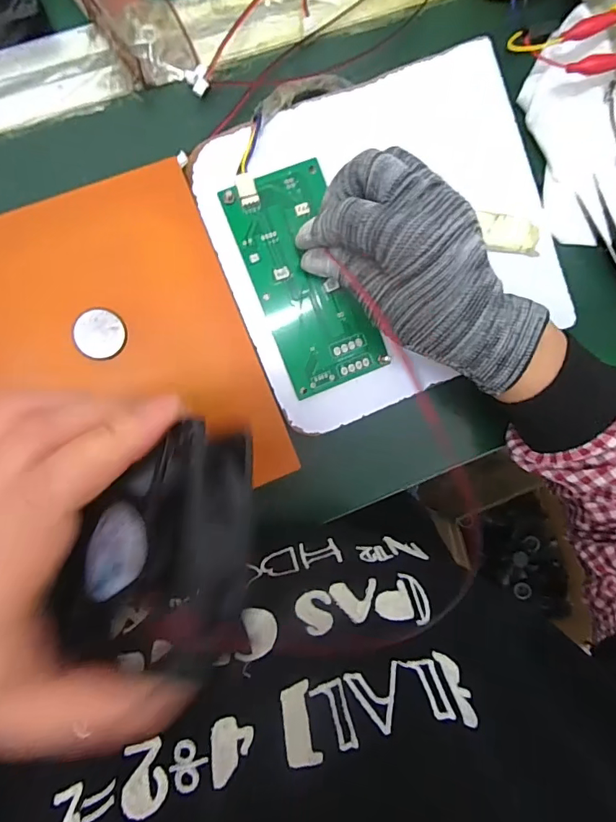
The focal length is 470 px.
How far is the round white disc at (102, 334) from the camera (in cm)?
27.4
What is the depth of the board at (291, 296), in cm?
29.3
